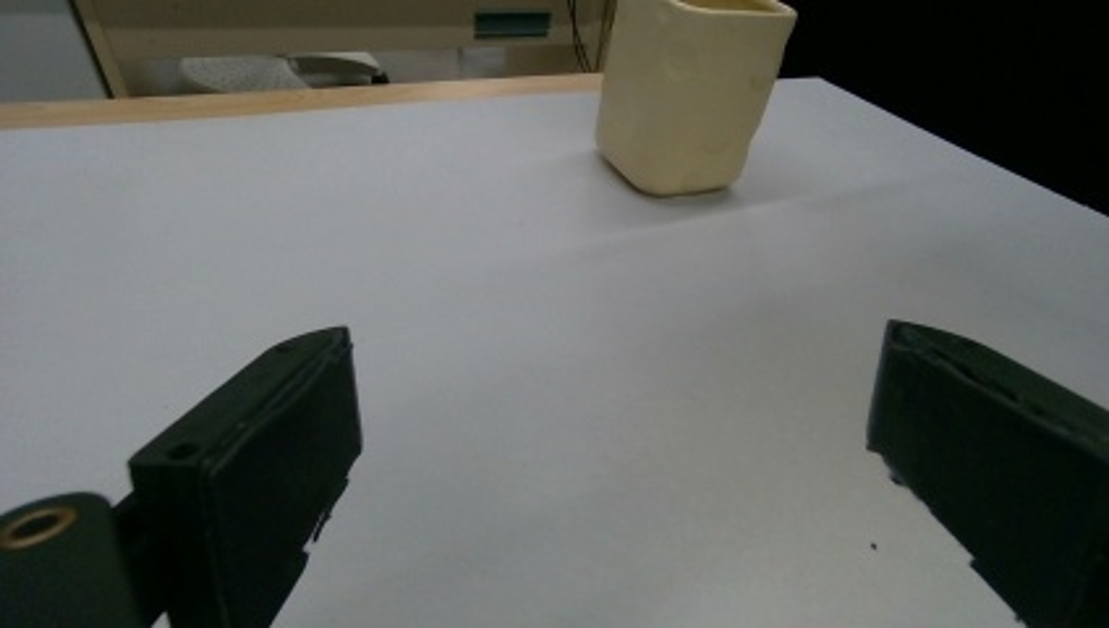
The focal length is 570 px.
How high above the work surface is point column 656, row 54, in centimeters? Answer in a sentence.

Its height is 8.5cm.

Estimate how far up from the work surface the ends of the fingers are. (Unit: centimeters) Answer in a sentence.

The drop is 9.4cm.

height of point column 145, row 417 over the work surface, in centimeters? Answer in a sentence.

Its height is 0.0cm.

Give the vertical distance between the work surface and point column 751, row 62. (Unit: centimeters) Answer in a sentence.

It's 8.6cm up.

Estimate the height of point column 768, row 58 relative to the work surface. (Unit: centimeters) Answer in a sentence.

It's 8.7cm up.

